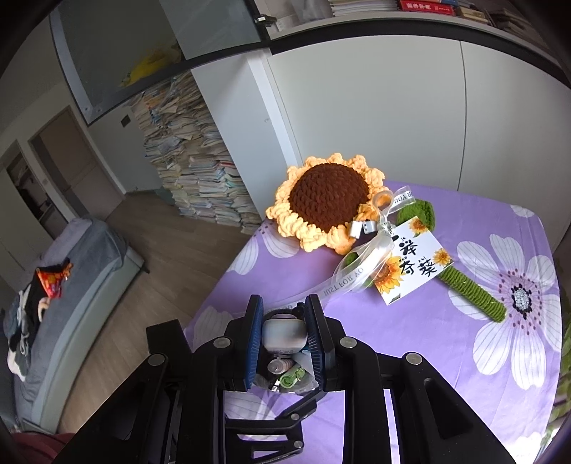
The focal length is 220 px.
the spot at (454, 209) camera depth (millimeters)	301
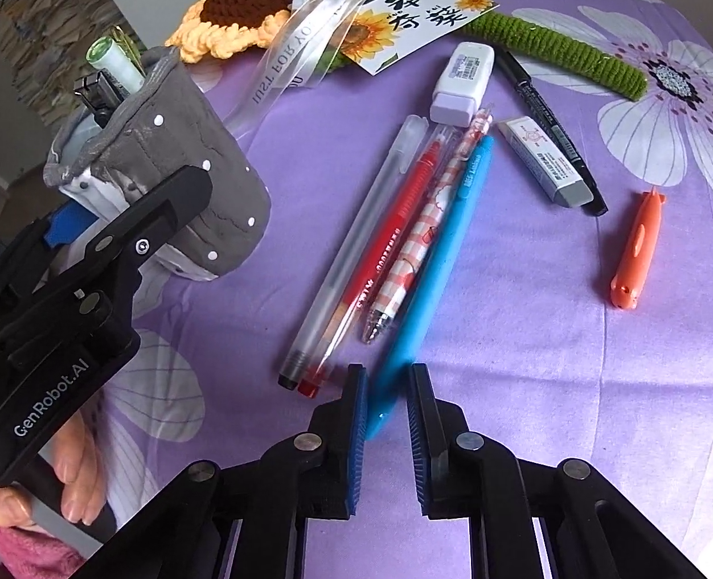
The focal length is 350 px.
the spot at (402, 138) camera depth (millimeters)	167
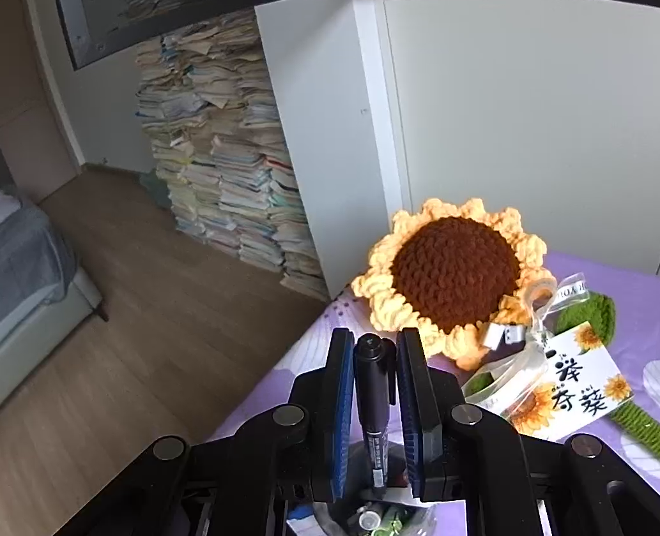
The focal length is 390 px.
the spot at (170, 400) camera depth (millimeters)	1031
